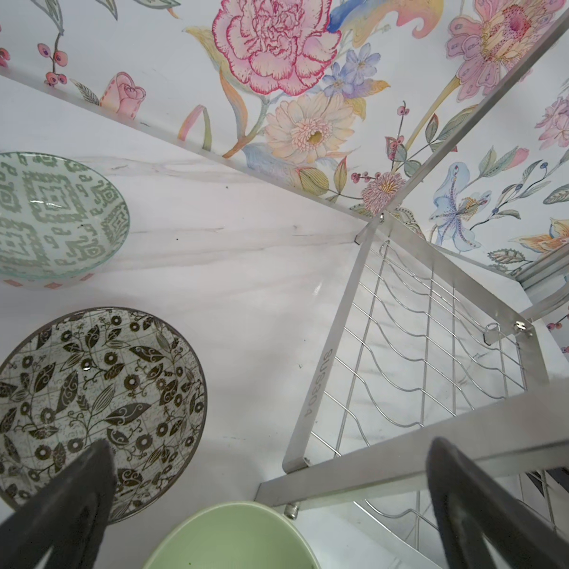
### Tell me the sideways distance I'd have to cover to line up with the green bowl at (252, 536). Give it in cm.
left 1.1

### wrist camera vertical offset from the tool axis to the green bowl at (252, 536)
Give it in cm.
down 14.9

### Determine the lateral and vertical displacement of the end effector required to align it with the patterned bowl at (31, 216) in the gripper's frame. Give it in cm.
left 20.3; up 0.8

### Need to know: does aligning with the dish rack at (398, 368) require a leftward move of the jaws? Yes or no?
No.

### Distance from the jaw tips to the dish rack at (398, 368) along the approach axis, in cm? Just the number.
24.4

### Along the gripper's forward direction, how far do the fingertips have left to the patterned bowl at (31, 216), in cm? Just the number.
20.8

### Would the green bowl at (252, 536) remain out ahead of the end effector after it moves 9.6 cm forward? Yes or no?
No.

